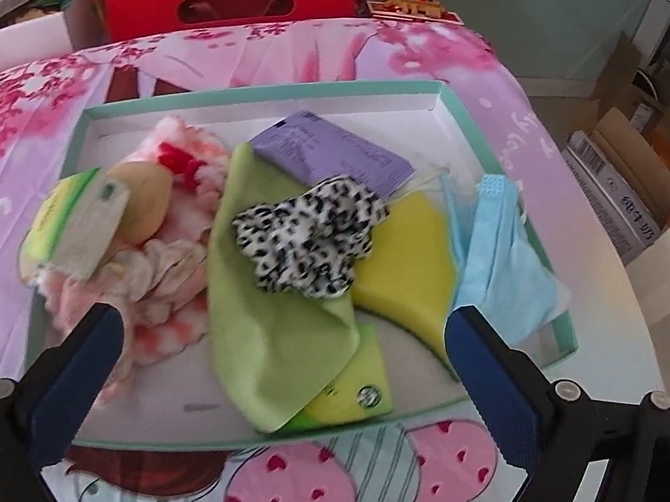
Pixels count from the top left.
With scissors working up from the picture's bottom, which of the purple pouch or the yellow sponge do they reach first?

the yellow sponge

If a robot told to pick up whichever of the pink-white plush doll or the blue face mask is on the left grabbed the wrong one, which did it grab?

the blue face mask

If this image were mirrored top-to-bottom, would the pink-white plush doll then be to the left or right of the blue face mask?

left

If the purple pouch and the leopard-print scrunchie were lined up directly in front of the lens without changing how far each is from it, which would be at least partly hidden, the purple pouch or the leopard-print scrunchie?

the purple pouch

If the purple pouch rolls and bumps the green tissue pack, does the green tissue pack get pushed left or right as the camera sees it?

left

